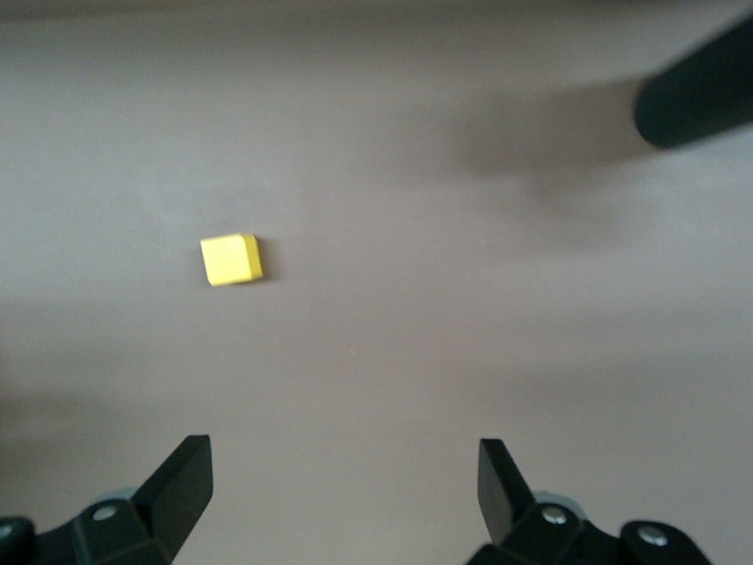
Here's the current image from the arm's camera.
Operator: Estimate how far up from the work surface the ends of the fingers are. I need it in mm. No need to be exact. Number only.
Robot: 400
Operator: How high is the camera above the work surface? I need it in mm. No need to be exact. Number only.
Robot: 557
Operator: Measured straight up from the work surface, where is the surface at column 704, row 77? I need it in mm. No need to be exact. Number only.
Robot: 146
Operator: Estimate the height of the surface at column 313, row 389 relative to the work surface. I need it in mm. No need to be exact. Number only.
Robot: 0
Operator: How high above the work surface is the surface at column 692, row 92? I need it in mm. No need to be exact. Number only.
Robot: 127
